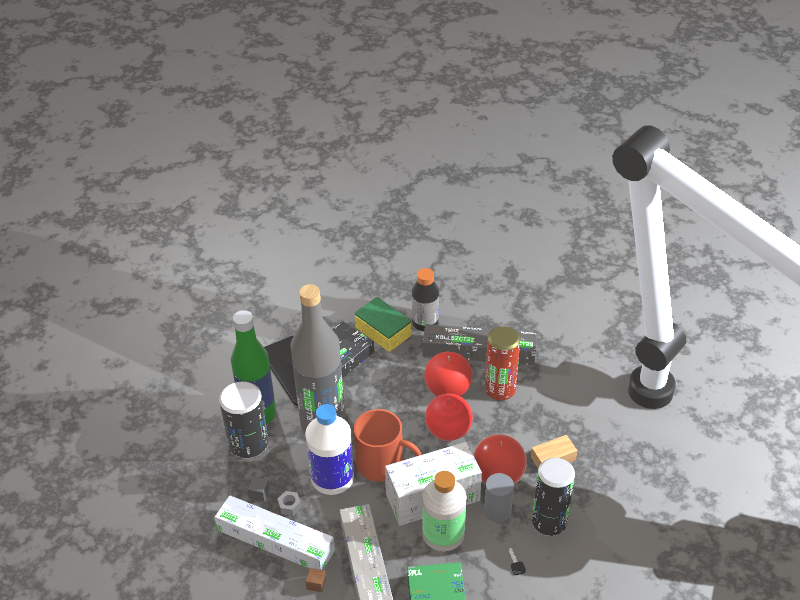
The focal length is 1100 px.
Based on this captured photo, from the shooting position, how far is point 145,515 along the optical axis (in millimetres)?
1711

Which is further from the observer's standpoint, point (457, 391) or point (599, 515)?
point (457, 391)

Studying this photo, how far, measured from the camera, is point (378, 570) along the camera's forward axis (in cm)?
159.4

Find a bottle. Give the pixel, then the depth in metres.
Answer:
[443,512], 1.589 metres

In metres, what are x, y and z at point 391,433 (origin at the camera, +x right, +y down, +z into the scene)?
(-0.014, 0.215, 1.769)

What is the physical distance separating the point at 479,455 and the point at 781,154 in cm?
107.9

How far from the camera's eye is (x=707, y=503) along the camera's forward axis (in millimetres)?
1711

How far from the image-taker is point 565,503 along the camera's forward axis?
5.302 feet

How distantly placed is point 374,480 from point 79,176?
1.01 meters

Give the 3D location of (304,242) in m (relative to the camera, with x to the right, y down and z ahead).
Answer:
(-0.187, -0.113, 2.156)

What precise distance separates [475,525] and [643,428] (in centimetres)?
34.1

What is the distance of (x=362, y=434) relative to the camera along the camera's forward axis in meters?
1.76

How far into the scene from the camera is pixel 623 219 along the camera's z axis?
219.0cm

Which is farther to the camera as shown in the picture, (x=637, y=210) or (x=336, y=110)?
(x=336, y=110)

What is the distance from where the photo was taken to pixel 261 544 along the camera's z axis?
1655 millimetres

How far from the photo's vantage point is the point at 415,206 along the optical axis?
2.23m

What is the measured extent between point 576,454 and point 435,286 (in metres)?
0.39

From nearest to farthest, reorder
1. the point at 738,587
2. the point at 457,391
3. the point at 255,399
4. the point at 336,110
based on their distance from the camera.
the point at 738,587 < the point at 255,399 < the point at 457,391 < the point at 336,110
